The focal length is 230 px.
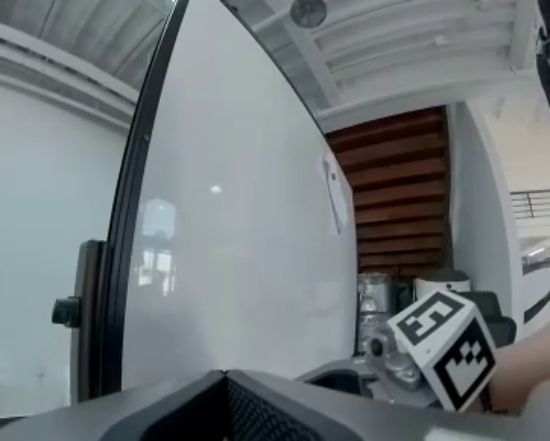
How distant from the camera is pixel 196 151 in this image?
0.264 metres

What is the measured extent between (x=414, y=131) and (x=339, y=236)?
195.2cm

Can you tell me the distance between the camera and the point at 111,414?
0.150 ft

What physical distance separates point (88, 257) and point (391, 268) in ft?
11.608

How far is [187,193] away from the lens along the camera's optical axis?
241mm

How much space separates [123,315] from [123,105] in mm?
2004

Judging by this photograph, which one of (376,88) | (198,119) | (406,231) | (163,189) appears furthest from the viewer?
(406,231)

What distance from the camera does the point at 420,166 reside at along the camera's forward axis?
2.390 meters

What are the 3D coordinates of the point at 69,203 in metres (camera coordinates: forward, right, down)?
(1.302, -1.529, -0.186)

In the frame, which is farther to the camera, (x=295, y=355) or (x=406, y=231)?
(x=406, y=231)

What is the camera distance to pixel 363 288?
2432 mm

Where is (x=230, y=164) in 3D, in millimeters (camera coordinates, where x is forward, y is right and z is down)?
(322, -61, -80)

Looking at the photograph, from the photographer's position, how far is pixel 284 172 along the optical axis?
0.496m

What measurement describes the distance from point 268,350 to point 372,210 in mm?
2822

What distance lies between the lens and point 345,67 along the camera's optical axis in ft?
5.841

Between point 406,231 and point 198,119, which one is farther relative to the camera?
point 406,231

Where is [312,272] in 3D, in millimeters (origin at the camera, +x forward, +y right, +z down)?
(567, 94, 127)

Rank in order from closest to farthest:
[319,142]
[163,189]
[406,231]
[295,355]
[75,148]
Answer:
[163,189] → [295,355] → [319,142] → [75,148] → [406,231]

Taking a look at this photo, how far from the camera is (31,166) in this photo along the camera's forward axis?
104.7cm

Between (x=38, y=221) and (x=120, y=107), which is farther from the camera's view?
(x=120, y=107)

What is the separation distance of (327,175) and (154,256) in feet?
2.373

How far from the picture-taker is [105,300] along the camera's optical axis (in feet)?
0.438

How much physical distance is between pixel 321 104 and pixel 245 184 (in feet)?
6.690
